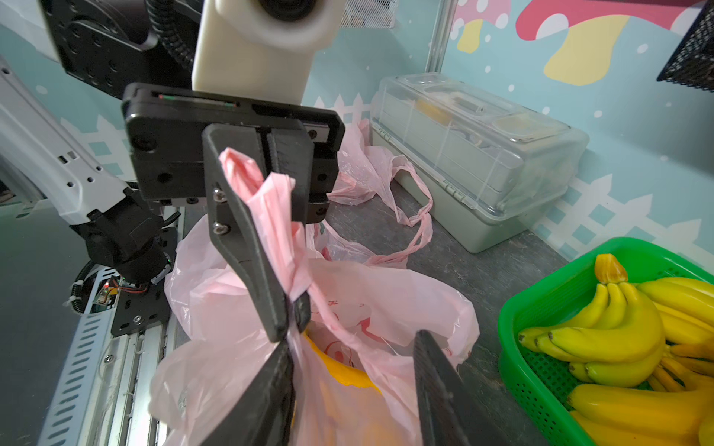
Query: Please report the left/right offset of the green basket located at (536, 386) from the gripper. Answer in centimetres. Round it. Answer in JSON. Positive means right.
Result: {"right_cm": 19}
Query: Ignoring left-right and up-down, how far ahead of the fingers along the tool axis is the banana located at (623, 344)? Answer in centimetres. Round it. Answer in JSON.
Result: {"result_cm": 14}
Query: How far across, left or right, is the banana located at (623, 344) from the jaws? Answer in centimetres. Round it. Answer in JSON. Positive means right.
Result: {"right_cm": 32}
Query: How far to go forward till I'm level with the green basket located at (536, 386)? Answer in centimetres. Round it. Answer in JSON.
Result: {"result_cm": 10}
